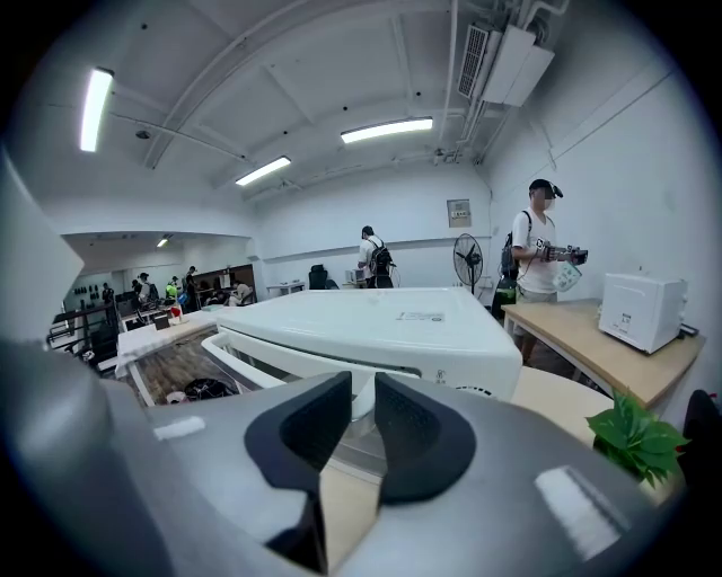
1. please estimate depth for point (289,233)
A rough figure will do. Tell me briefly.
Estimated at 410 centimetres.
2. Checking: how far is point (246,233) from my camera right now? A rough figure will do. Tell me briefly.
Maybe 392 centimetres.
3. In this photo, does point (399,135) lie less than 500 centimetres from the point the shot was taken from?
Yes.
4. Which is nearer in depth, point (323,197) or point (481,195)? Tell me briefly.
Pretty sure it's point (481,195).
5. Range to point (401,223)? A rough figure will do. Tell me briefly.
About 340 centimetres from the camera.
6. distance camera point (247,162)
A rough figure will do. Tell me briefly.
247 centimetres or so.
